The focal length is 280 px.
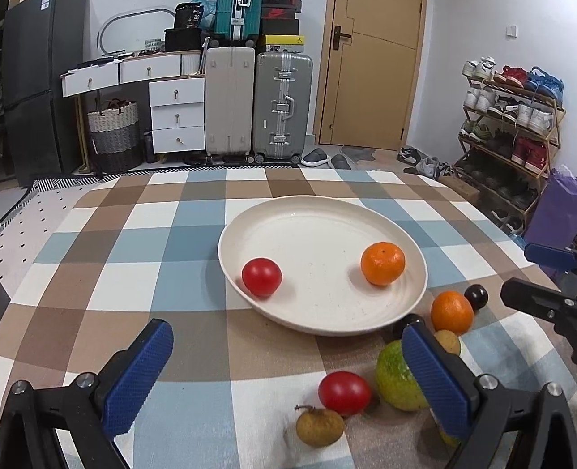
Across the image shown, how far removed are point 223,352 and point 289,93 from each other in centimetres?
175.6

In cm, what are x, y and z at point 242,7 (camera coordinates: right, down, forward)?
(-28.9, -146.2, 130.5)

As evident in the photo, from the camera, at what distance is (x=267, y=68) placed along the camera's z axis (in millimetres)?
1524

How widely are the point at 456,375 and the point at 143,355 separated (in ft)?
0.345

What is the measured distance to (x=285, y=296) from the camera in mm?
253

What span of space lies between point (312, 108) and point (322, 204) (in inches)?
86.85

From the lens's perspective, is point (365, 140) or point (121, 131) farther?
point (365, 140)

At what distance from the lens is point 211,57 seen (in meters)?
1.437

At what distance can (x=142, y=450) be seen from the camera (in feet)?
0.394

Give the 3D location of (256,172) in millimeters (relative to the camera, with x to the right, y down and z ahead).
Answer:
(-60, -114, 500)

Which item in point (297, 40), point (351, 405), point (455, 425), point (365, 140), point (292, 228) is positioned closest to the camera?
point (455, 425)

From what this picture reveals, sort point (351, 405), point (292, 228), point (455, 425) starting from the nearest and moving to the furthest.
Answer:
1. point (455, 425)
2. point (351, 405)
3. point (292, 228)

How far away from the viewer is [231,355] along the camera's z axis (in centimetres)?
19.9

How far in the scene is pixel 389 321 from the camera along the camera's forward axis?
0.655ft

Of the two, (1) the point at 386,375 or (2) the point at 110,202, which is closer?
(1) the point at 386,375

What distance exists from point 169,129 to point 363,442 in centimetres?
198.8

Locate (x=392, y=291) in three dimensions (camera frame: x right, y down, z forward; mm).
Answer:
(108, 58, 266)

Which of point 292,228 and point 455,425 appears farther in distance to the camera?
point 292,228

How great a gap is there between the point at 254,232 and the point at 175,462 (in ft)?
0.831

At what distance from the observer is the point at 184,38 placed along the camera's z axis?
1379 mm

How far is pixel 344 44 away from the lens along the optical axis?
1.957 metres

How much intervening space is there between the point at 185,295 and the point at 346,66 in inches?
97.95

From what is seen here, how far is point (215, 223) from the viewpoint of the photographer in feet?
1.154
